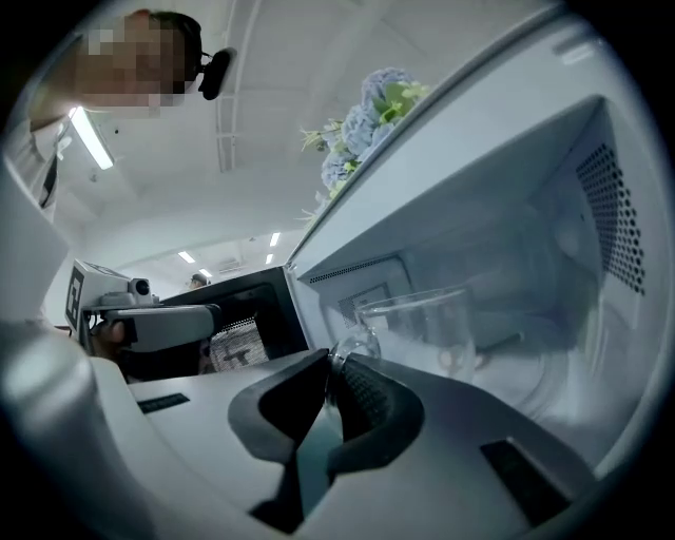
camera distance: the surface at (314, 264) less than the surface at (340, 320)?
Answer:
yes
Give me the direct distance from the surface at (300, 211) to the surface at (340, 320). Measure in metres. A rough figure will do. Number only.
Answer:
2.9
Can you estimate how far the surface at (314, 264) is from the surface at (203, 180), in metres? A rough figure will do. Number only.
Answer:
3.3
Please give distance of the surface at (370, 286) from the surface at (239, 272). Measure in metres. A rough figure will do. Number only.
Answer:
7.6
